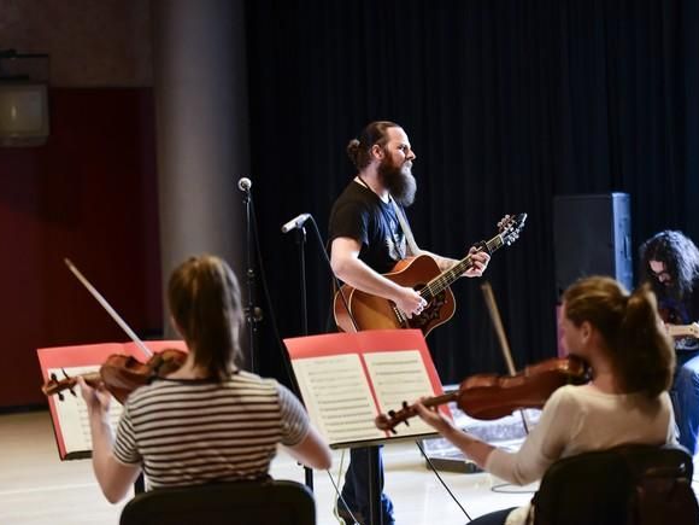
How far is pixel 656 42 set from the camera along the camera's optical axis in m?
12.1

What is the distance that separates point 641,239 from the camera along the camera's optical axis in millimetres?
12265

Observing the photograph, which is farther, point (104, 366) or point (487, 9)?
point (487, 9)

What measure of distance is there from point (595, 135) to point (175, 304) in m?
8.44

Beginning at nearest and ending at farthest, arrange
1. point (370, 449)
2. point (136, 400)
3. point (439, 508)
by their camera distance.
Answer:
1. point (136, 400)
2. point (370, 449)
3. point (439, 508)

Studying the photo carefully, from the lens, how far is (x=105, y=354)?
5781 mm

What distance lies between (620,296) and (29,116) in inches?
374

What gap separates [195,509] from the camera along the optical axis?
4.01m

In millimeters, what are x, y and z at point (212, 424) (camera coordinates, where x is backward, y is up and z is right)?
(-4163, -348, -295)

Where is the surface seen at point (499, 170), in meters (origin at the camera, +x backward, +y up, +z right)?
(-12.97, 0.62, 1.01)

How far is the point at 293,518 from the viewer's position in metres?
4.13

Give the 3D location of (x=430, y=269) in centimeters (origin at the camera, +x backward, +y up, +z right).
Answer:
(-751, -3, 32)

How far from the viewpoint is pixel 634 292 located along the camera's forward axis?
4474mm

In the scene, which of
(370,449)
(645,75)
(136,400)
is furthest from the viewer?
(645,75)

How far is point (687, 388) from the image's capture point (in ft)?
30.8

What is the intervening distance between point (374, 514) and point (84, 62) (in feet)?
28.4

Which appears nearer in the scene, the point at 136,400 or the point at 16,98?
the point at 136,400

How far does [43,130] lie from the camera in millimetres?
13588

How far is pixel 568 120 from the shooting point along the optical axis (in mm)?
12428

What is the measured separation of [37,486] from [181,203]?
346 centimetres

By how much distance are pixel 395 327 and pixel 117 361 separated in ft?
8.55

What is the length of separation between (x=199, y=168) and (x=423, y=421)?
8038 millimetres

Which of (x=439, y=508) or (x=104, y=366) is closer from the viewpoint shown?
(x=104, y=366)
